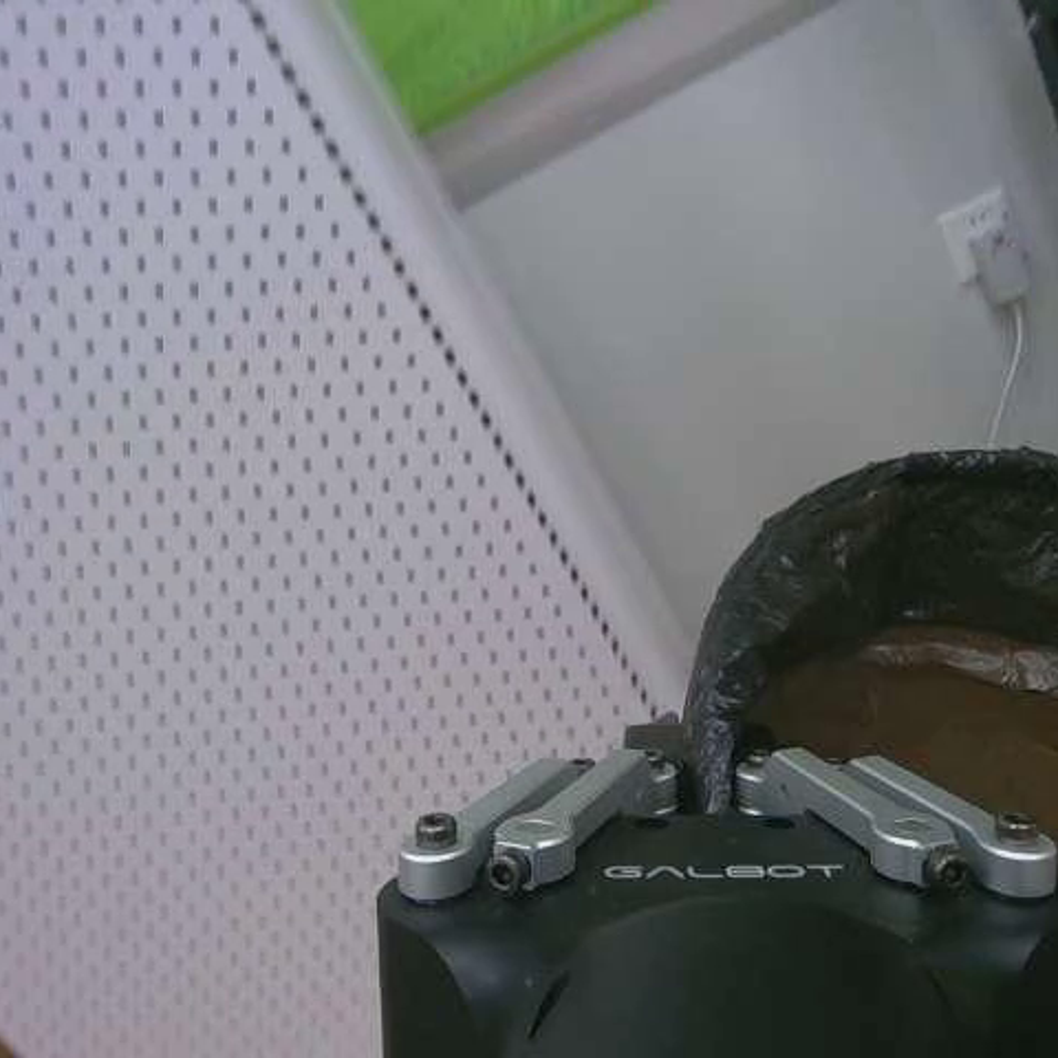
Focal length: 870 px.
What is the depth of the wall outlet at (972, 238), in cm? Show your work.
True size ≈ 7.6 cm
Edges: (946, 248), (1012, 224)
Size in pixels = √((1012 − 946)² + (248 − 224)²) = 70 px
Depth = focal length × true size / size in pixels = 870 × 7.6 / 70 = 94.5 cm
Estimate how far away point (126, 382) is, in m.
0.488
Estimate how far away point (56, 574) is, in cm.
51.4
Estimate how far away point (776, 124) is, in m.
0.957
